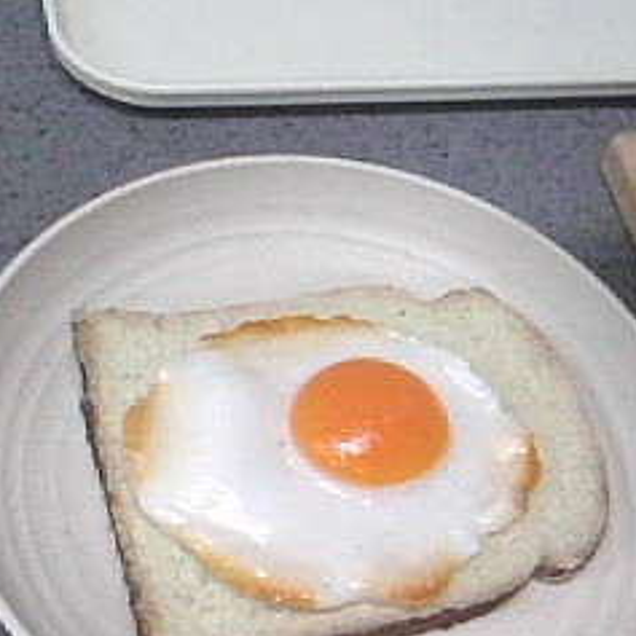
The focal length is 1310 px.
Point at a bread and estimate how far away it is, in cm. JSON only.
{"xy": [207, 634], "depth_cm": 30.5}
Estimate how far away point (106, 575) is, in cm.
32.5
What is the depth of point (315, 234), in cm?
39.7
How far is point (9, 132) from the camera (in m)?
0.414
